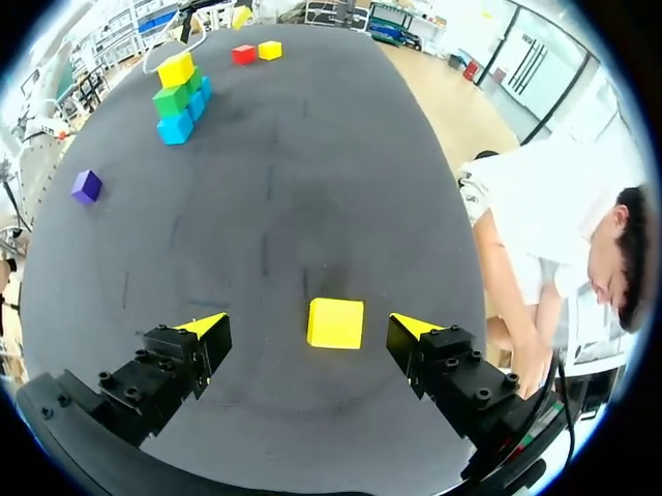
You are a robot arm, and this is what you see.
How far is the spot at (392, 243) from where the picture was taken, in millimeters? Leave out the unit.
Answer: 179
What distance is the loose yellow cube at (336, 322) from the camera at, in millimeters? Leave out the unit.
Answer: 123
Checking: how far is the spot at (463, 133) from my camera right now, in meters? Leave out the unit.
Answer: 1.547
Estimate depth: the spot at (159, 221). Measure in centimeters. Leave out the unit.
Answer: 16.2
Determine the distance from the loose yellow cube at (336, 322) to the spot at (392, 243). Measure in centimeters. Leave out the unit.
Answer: 9.0
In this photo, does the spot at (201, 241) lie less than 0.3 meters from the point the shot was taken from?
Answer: yes
